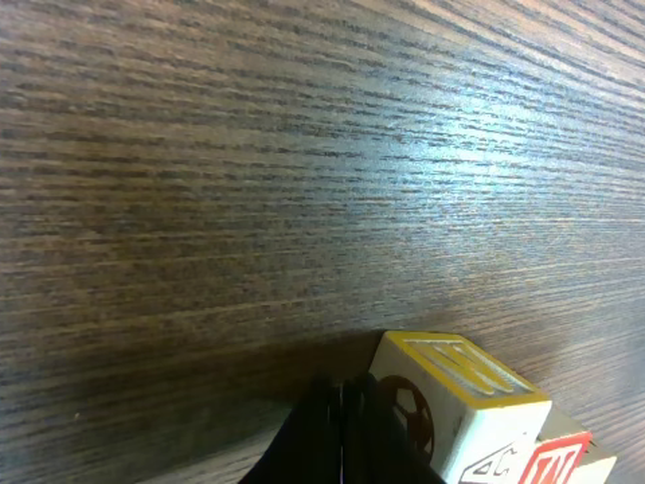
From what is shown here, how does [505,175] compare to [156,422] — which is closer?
[156,422]

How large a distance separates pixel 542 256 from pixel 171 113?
0.354 ft

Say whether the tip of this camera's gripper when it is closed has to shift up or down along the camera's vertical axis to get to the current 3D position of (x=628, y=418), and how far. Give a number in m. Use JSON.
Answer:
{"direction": "down", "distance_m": 0.058}

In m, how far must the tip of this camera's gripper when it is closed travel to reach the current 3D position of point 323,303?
0.02

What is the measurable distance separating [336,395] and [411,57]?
7.0 cm

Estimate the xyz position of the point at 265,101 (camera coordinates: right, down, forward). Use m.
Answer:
(-0.009, -0.023, 0.071)

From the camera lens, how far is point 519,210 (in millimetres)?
112

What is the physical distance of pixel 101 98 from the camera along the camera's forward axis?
60mm

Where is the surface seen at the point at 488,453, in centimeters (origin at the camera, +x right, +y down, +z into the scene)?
(3.4, 4.3, 8.6)

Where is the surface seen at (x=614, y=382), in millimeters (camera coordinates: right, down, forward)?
(133, 64, 189)

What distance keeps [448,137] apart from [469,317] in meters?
0.05

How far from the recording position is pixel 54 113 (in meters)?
0.06

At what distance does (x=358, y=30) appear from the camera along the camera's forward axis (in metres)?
0.07

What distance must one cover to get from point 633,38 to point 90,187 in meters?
0.13

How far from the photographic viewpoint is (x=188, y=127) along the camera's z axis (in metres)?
0.07

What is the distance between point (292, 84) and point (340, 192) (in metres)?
0.02

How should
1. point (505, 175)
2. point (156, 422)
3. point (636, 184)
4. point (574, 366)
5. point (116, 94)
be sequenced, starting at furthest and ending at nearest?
point (574, 366) > point (636, 184) > point (505, 175) > point (156, 422) > point (116, 94)

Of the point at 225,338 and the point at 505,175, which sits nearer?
the point at 225,338

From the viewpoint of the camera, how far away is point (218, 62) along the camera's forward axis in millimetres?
66

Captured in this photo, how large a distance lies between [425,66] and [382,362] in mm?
64

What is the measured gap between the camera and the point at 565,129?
4.33 inches

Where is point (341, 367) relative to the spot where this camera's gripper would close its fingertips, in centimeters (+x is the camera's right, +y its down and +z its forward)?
(0.0, -0.5, 0.5)

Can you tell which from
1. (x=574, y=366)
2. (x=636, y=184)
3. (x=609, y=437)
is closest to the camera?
(x=636, y=184)

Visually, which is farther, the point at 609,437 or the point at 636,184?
the point at 609,437

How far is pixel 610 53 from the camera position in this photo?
0.11 meters

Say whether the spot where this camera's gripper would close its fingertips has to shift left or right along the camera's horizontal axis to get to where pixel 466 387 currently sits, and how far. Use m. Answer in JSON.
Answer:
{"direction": "right", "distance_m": 0.025}

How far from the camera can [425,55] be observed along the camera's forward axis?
0.08 meters
